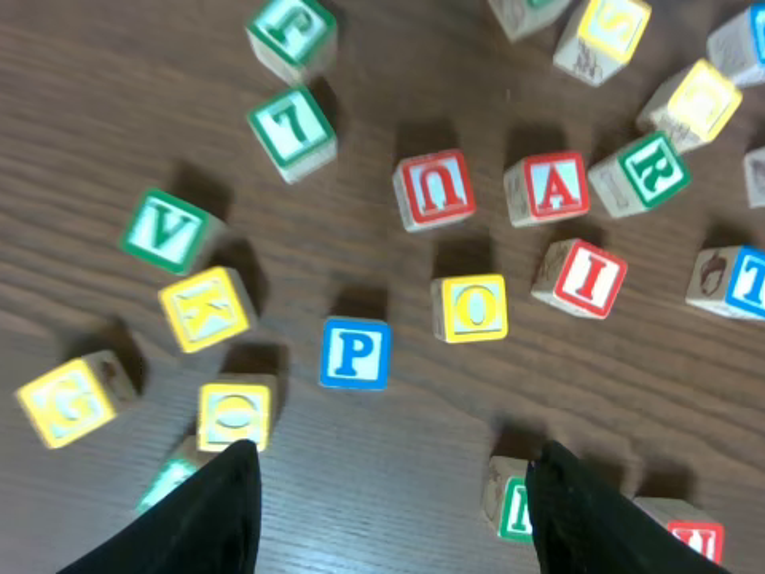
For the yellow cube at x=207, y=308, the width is 34mm.
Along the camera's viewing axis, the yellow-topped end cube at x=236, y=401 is 227mm out.
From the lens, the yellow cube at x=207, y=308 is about 226mm away.
